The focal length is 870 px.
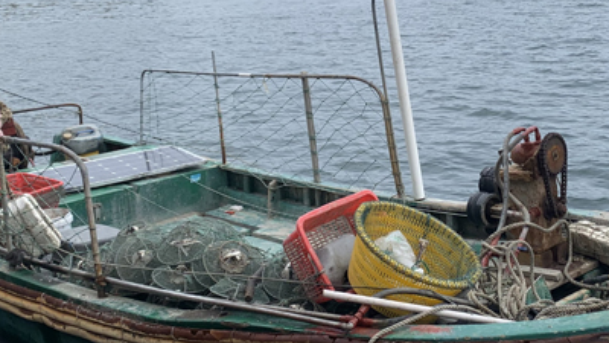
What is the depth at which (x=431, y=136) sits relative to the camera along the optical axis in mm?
16941

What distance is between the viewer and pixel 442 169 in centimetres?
1461

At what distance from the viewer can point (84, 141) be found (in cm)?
959

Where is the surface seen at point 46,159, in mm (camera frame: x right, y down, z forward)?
(-3501, -170, 12104)

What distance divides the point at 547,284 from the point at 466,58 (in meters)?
22.3

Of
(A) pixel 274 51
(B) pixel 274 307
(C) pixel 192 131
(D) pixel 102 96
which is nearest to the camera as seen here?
(B) pixel 274 307

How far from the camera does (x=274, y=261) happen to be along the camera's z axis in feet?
17.6

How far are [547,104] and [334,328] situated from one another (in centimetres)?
1592

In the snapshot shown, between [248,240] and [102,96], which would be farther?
[102,96]

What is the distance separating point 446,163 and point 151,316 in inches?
407

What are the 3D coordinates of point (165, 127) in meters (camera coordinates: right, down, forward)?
(-3.07, -0.98, 19.49)

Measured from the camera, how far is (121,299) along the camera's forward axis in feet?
18.3

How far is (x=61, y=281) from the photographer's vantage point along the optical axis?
603 cm

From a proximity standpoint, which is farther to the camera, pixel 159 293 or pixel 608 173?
pixel 608 173

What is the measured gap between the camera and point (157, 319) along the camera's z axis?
519 cm

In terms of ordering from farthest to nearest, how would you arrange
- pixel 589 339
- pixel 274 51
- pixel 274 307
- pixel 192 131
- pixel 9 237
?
pixel 274 51
pixel 192 131
pixel 9 237
pixel 274 307
pixel 589 339

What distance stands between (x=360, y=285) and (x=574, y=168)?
32.6 feet

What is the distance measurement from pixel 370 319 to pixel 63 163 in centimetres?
501

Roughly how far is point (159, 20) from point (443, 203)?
42.4 metres

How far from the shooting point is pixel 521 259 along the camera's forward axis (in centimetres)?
576

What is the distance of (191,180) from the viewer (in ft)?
27.4

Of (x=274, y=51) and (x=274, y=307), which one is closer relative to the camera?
(x=274, y=307)

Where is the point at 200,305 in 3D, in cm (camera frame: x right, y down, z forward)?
(-62, 80, 527)
